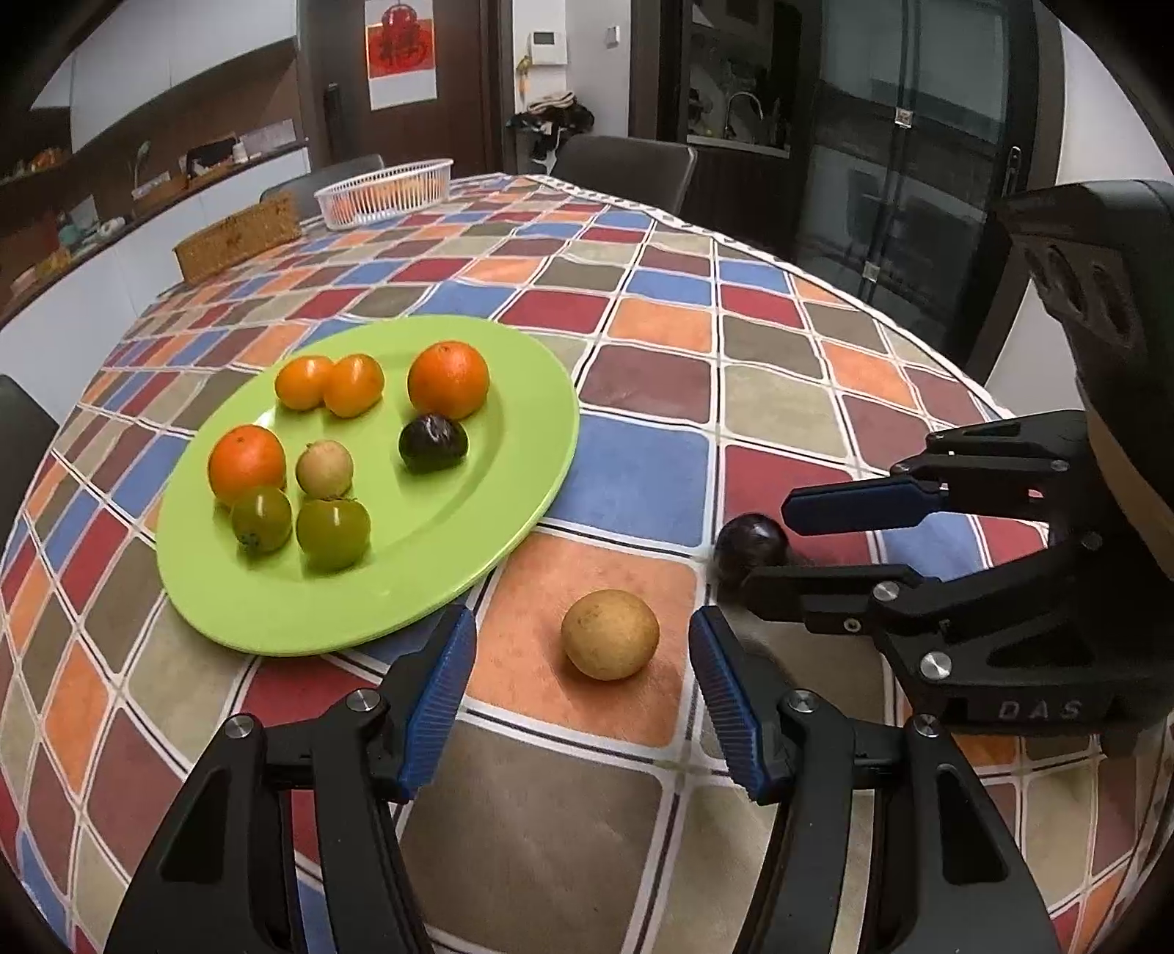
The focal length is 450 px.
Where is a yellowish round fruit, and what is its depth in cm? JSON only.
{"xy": [610, 635], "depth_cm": 12.0}
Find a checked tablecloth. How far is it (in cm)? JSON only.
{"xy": [646, 323], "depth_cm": 28.7}
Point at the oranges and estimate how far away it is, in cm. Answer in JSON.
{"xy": [447, 380], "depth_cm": 18.9}
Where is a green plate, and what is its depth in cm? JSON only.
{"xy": [456, 587], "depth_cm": 13.2}
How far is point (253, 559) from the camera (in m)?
0.149
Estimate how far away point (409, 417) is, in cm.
21.2
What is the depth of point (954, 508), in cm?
11.7
